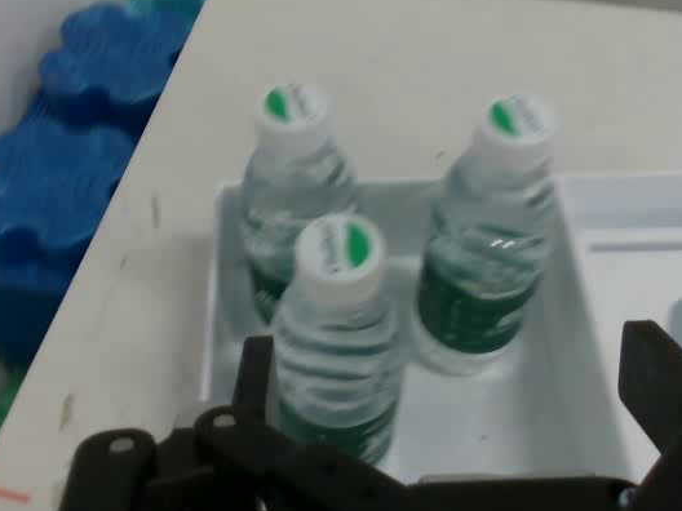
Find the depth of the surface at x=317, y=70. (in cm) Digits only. 61.6
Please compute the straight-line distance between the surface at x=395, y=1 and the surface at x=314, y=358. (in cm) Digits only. 45.0
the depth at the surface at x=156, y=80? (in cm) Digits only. 62.7
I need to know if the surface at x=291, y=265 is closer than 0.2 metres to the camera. No
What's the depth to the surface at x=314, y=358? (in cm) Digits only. 30.2
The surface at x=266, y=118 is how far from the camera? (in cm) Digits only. 31.6
